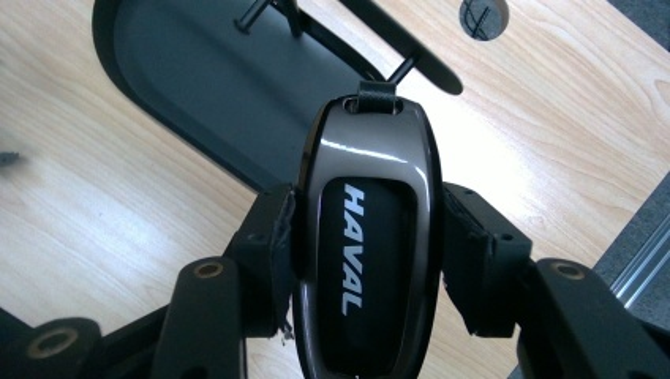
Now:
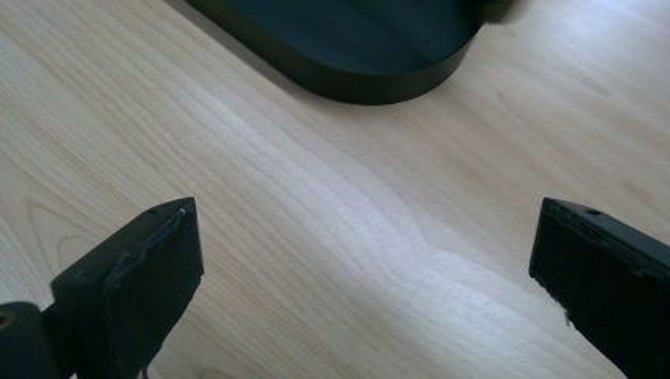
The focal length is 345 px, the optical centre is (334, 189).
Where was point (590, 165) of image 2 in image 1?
hidden
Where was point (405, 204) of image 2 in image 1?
hidden
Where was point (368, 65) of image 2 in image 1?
hidden
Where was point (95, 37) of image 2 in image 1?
[140, 173]
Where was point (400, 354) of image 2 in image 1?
hidden
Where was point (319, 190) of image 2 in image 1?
hidden
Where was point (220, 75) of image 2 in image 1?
[228, 195]
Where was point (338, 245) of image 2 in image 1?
hidden
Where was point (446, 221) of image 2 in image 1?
hidden
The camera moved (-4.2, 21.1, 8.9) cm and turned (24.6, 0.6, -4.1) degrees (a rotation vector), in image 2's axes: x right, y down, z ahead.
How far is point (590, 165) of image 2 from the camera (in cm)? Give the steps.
In image 1: hidden, so can't triangulate
Estimated depth ≈ 20.7 cm
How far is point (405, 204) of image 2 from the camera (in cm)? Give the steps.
In image 1: hidden, so can't triangulate
Estimated depth ≈ 19.3 cm
